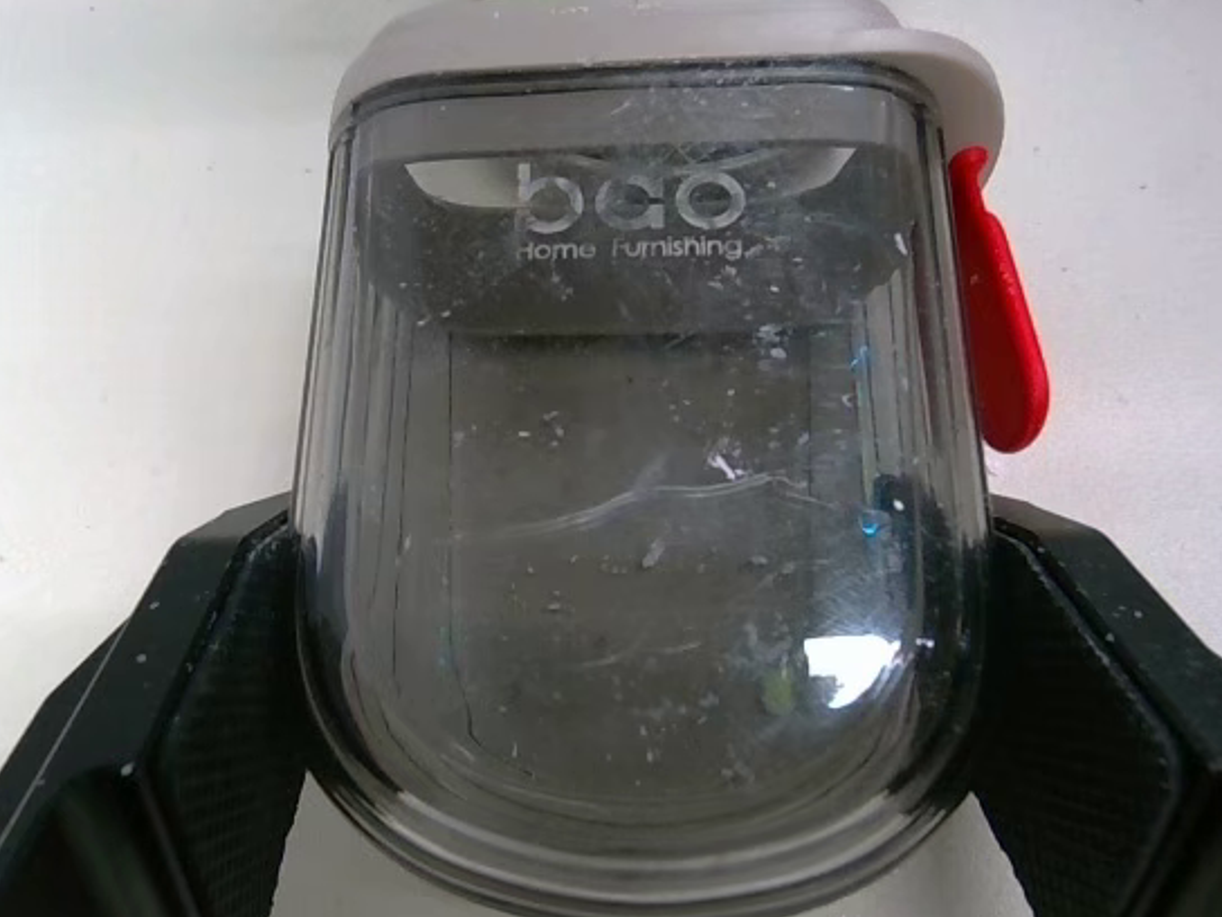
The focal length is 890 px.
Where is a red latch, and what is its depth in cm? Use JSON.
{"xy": [1005, 353], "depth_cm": 9.1}
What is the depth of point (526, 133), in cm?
8.6
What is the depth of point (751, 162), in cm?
8.4
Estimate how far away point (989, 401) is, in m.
0.094
